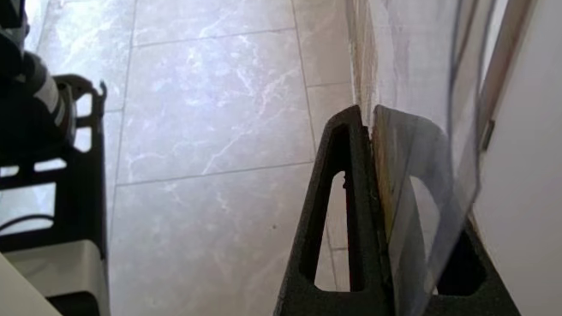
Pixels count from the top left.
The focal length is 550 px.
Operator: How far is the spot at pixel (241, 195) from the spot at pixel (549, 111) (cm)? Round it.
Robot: Approximately 97 cm.
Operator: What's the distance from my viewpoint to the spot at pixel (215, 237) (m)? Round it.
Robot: Approximately 1.57 m.
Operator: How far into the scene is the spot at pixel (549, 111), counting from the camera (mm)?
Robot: Approximately 847 mm.
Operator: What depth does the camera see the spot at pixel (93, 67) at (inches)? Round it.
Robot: Approximately 79 in.
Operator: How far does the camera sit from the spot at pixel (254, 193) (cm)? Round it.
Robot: Approximately 164 cm.
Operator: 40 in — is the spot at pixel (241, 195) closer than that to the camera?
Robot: No.
